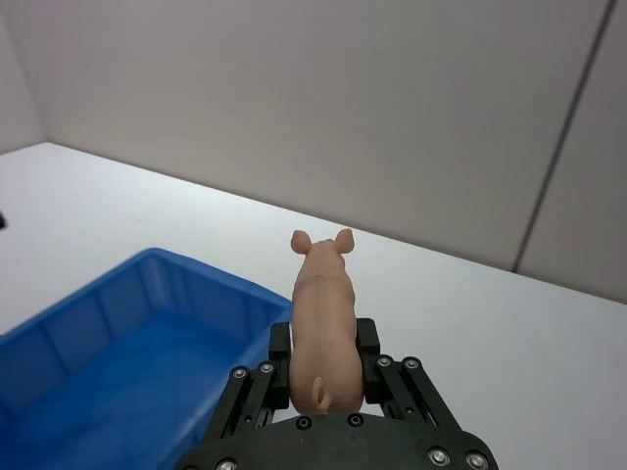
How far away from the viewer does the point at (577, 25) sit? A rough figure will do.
0.34 m

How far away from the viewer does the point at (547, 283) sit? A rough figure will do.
0.46 m

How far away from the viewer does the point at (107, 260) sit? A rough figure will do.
0.49 m

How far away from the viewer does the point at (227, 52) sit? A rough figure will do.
0.53 m

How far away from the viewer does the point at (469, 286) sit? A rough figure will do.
0.45 m

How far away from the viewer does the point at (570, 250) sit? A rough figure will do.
0.43 m

